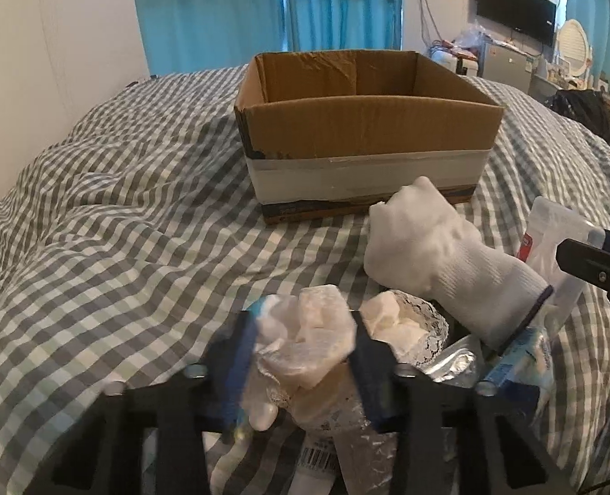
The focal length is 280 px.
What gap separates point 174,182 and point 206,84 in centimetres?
37.9

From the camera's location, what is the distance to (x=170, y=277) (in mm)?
173

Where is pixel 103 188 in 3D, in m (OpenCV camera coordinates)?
(-0.228, -0.067, 0.251)

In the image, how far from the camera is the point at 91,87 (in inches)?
16.80

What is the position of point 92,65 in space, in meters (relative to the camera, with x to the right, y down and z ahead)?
(-0.499, -0.434, 0.404)

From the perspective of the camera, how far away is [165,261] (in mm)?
190

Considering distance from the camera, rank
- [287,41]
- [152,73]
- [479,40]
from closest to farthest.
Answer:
[152,73] → [479,40] → [287,41]

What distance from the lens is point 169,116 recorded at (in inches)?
15.36

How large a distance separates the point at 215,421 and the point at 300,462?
7.4cm

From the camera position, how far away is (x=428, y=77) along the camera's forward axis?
10.47 inches

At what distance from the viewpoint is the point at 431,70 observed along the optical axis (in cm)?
25.6

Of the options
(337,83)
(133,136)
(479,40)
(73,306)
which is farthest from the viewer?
(479,40)

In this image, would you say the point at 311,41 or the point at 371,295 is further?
the point at 311,41

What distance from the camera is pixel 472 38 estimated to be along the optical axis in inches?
48.56

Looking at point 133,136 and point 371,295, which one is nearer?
point 371,295

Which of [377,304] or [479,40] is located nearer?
[377,304]

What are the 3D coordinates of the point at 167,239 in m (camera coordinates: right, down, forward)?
(-0.108, -0.006, 0.201)

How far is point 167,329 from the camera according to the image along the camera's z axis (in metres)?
0.156

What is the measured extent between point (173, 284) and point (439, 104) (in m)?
0.223

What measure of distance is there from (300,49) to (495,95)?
194.3 cm

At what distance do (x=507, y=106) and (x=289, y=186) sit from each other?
0.457 metres

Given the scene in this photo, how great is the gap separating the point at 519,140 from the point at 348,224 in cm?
30.9

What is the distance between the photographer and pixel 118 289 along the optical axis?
5.95 inches
